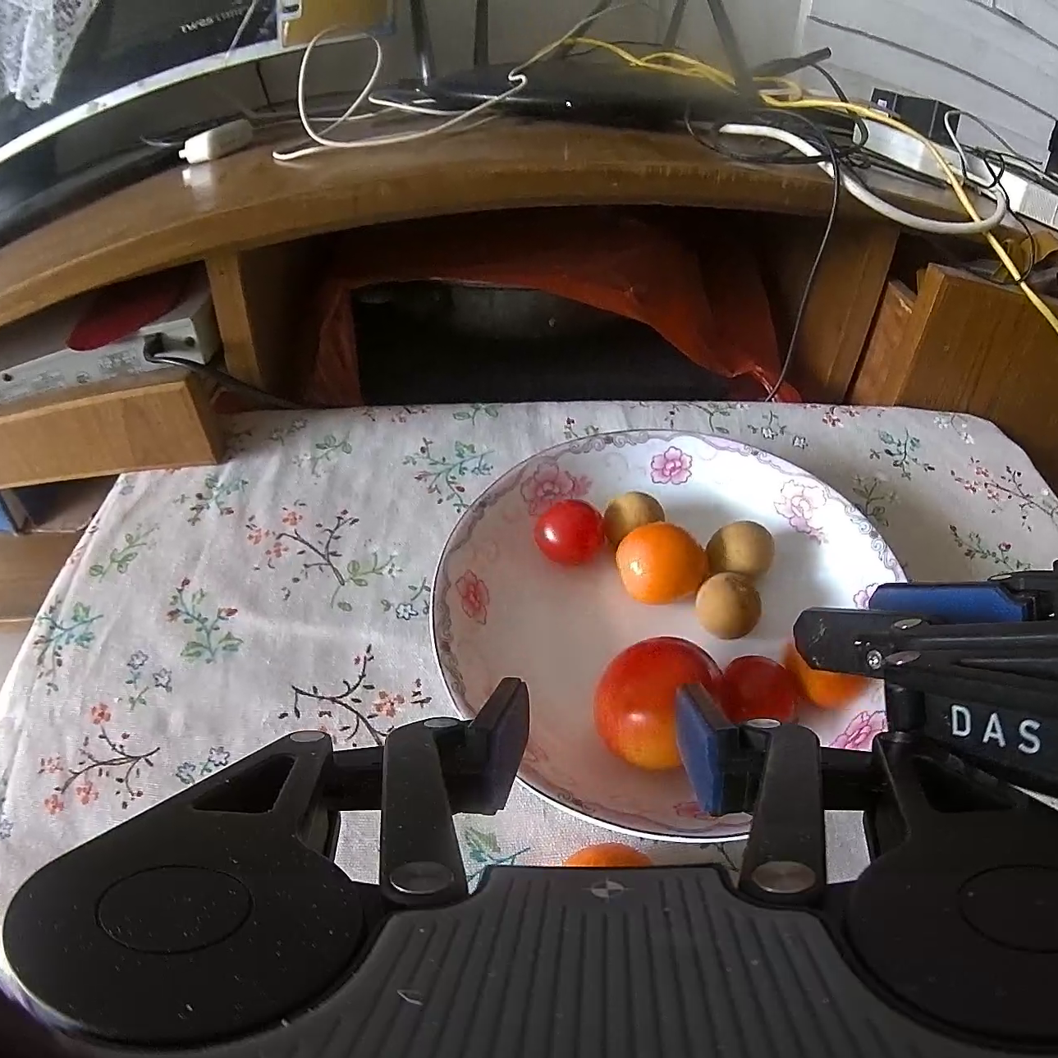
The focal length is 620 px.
width of the orange near [660, 561]	33 mm
the orange near [660, 561] to the white floral plate near [506, 613] straight line	63 mm
